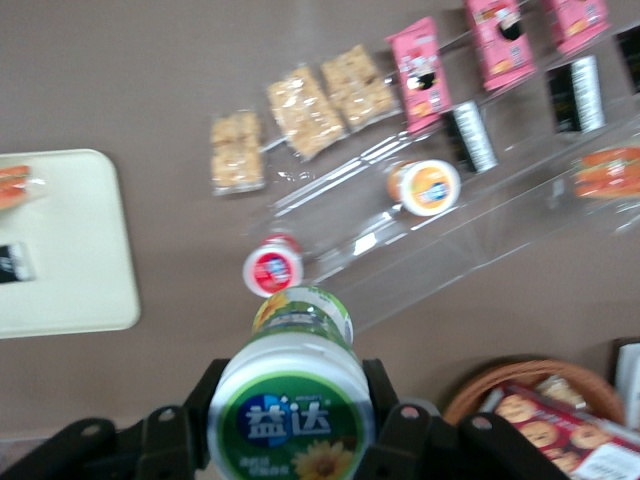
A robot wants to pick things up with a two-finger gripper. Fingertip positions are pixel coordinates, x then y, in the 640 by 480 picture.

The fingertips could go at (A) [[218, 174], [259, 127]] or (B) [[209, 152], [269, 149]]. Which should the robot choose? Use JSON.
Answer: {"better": "B", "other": "finger_hits_object"}

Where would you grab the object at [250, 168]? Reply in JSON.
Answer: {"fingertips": [[208, 154], [270, 148]]}

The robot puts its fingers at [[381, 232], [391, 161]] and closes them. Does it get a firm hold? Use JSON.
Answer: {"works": false, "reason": "slips"}

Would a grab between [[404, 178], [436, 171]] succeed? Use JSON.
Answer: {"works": false, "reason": "too_narrow"}

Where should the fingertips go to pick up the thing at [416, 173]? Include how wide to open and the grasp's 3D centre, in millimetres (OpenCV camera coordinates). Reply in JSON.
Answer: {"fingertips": [[411, 220], [432, 151]], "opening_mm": 76, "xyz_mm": [104, -58, 413]}

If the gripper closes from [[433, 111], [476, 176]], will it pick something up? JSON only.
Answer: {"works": true}

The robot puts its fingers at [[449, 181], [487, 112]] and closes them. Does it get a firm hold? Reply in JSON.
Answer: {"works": false, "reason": "blocked"}

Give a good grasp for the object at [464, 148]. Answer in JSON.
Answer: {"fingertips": [[425, 125], [499, 146]]}

